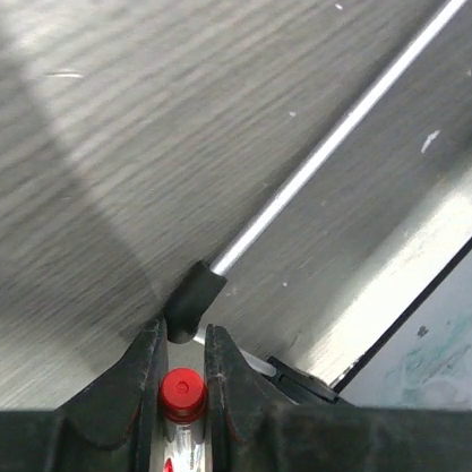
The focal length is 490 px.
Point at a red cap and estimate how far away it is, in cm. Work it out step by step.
Position in the image: (181, 385)
Opposite edges: (182, 368), (182, 422)
Size in pixels = 422 - 368 = 54 px
Real size ≈ 1.2 cm
Depth = focal length · real size / size in pixels = 490 · 1.2 / 54 = 10.9 cm
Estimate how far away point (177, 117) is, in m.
0.104
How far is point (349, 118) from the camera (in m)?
0.147
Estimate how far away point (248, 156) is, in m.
0.128
